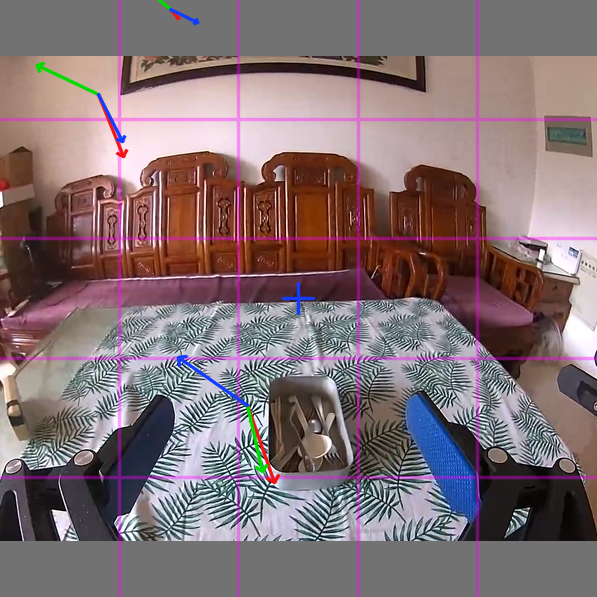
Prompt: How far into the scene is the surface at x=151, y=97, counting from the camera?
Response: 1222 millimetres

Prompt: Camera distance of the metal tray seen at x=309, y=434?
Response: 443 millimetres

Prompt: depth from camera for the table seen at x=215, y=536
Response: 278 millimetres

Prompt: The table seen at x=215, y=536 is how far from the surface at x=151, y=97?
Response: 1921 millimetres

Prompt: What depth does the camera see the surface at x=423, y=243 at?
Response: 1566 millimetres

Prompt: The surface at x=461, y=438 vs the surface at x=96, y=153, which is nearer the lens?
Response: the surface at x=461, y=438

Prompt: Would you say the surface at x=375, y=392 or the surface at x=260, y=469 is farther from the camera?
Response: the surface at x=375, y=392

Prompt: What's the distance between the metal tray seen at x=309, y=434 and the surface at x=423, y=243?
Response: 1437 millimetres

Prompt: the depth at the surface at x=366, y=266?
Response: 1572 millimetres

